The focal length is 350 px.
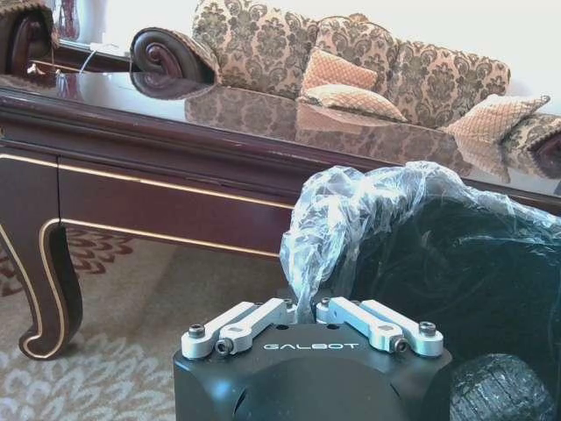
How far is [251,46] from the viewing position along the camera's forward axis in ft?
6.490

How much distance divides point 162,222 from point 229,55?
171.0cm

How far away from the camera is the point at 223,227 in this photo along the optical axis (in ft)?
1.830

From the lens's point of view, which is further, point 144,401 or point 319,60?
point 319,60

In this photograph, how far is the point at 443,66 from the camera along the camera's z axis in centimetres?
202.4

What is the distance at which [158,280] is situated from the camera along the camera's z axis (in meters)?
0.940

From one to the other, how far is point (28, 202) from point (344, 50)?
1.922 metres

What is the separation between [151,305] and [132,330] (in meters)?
0.091

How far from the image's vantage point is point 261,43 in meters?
1.979

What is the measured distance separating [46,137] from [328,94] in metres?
1.311

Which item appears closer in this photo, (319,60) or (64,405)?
(64,405)

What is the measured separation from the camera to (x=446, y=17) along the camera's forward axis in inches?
86.57

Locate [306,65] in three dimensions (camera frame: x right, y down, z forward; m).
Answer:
(0.145, -0.886, 2.029)

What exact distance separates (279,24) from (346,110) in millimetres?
835

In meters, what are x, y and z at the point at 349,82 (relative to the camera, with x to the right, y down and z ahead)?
(0.387, -0.761, 1.974)

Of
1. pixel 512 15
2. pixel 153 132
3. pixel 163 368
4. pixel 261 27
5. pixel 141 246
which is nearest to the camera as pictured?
pixel 153 132

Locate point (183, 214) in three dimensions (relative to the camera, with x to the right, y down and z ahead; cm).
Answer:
(-15.6, -0.1, 54.7)

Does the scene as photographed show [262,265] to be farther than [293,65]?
No

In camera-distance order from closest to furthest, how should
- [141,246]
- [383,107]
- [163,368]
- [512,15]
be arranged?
[163,368] → [141,246] → [383,107] → [512,15]

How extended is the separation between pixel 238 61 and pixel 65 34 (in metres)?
1.037

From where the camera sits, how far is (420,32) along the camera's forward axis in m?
2.232

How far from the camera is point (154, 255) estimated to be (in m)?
1.045

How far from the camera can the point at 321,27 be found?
6.633 feet
